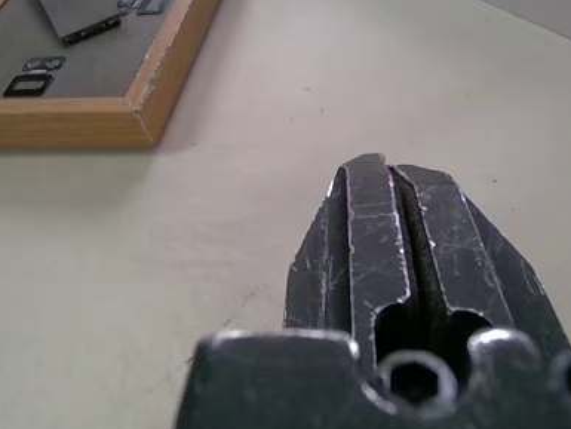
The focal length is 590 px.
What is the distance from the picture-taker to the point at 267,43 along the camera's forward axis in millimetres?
256

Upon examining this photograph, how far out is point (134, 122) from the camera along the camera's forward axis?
212mm

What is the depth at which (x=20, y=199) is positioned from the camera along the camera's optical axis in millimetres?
222

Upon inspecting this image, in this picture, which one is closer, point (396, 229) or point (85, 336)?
point (396, 229)

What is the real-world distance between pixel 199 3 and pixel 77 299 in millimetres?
143

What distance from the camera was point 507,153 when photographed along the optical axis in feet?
0.602

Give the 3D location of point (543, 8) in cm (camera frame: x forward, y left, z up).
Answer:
(23.3, -11.0, 8.8)

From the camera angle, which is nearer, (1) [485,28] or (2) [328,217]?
(2) [328,217]

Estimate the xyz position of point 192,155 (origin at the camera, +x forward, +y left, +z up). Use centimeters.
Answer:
(21.8, 3.4, 2.2)

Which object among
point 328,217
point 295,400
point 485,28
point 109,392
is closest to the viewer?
point 295,400

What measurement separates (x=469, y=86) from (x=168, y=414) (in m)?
0.147

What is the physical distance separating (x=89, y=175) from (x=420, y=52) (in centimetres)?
13.6

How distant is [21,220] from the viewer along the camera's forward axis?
0.701 ft

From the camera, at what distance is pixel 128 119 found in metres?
0.212

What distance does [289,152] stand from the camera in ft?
0.679

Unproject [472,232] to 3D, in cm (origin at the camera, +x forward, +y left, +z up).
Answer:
(7.1, -2.3, -0.2)

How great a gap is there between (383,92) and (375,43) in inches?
1.37

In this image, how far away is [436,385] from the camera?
0.064 m

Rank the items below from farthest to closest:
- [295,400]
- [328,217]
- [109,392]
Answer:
[109,392] → [328,217] → [295,400]

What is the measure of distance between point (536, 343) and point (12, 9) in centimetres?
28.9

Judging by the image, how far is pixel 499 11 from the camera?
0.778 feet

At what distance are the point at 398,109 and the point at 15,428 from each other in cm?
15.1
